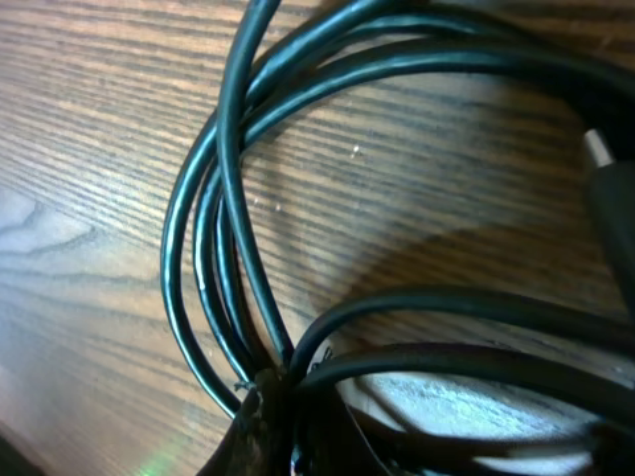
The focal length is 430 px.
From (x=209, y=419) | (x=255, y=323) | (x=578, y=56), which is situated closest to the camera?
(x=578, y=56)

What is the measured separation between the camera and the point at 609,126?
0.064m

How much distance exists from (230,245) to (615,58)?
85 millimetres

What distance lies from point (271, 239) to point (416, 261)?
36 millimetres

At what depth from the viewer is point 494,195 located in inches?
3.04

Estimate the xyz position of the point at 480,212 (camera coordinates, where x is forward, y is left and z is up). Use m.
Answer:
(0.079, -0.030, 0.005)

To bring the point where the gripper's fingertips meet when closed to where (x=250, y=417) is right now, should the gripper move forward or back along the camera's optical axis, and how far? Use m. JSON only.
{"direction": "back", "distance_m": 0.025}

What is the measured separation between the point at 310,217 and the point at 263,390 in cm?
3.9

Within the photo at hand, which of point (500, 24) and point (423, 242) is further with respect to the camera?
point (423, 242)

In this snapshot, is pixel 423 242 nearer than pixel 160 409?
Yes

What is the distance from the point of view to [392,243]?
0.091 m

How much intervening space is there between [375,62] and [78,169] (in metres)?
0.107

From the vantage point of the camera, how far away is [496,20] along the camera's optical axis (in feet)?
0.220

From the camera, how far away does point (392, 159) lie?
84 millimetres

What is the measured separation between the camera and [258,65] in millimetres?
84

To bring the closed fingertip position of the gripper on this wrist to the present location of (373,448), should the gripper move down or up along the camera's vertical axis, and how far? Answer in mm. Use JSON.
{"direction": "down", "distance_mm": 21}

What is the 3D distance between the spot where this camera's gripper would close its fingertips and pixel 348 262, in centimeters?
3.1

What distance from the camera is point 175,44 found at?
0.100 meters

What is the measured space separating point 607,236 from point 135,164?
4.46 inches

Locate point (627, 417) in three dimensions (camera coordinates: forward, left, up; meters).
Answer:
(0.065, -0.047, -0.027)

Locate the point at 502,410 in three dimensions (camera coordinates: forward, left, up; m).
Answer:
(0.091, -0.039, -0.037)

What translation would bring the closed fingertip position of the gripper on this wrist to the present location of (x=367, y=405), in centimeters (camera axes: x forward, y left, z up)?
(1.4, -1.5, -0.8)

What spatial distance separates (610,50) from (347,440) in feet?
0.224

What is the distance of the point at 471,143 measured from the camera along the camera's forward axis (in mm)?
76

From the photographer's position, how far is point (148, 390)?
0.537ft

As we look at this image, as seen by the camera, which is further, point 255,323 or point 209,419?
point 209,419

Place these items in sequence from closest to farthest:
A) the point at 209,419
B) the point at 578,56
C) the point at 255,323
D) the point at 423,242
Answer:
the point at 578,56
the point at 423,242
the point at 255,323
the point at 209,419
